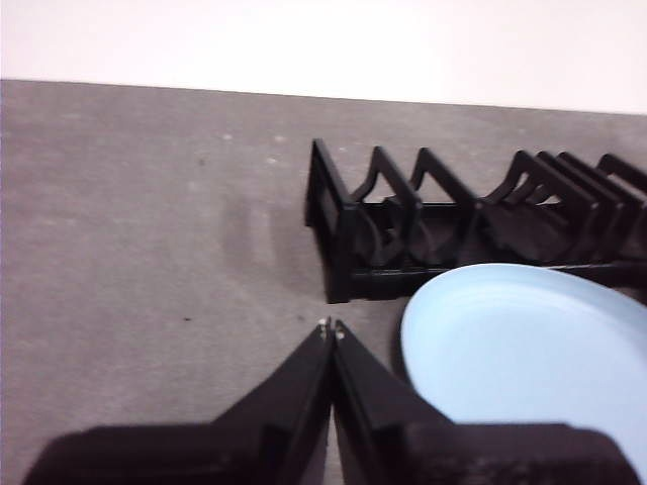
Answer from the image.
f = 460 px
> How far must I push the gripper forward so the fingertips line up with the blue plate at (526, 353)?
14.7 centimeters
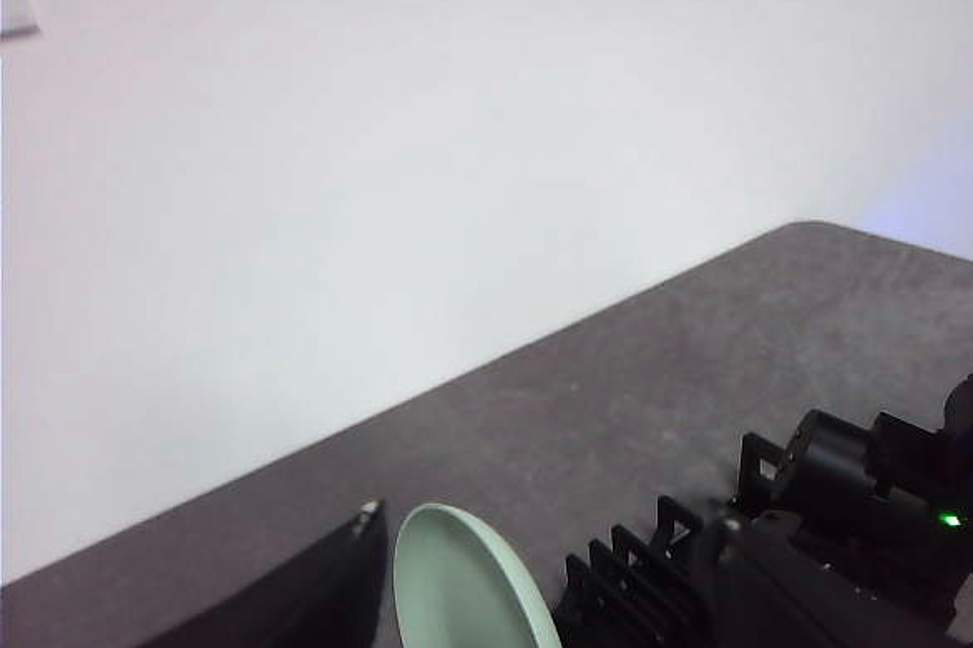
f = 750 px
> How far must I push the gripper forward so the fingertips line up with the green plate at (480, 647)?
30.1 centimeters
